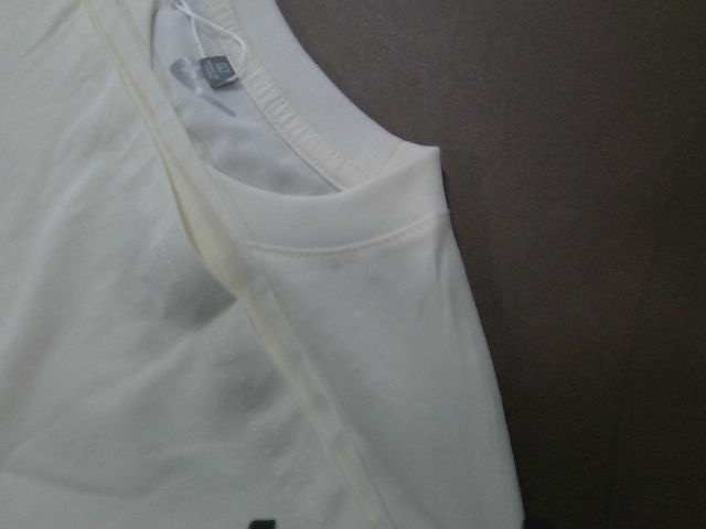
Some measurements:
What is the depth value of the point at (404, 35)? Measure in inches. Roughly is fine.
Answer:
Approximately 8 in.
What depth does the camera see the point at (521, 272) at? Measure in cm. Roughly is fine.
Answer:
That's 16 cm.
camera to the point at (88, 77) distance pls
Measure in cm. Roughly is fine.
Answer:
Close to 22 cm.
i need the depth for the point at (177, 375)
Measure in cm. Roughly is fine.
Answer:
That's 19 cm.
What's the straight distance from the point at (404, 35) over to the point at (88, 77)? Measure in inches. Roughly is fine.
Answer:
Somewhere around 5 in.
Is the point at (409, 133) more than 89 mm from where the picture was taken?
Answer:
yes
